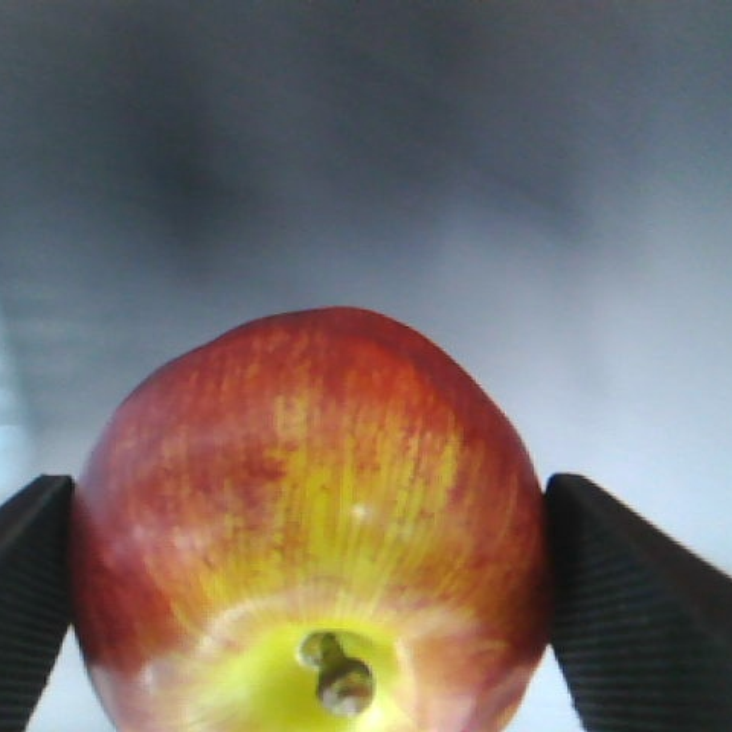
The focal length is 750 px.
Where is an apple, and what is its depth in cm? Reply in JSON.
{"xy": [308, 552], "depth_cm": 9.3}
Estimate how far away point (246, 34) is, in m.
0.21
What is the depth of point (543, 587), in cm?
11.0
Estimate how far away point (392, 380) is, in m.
0.10
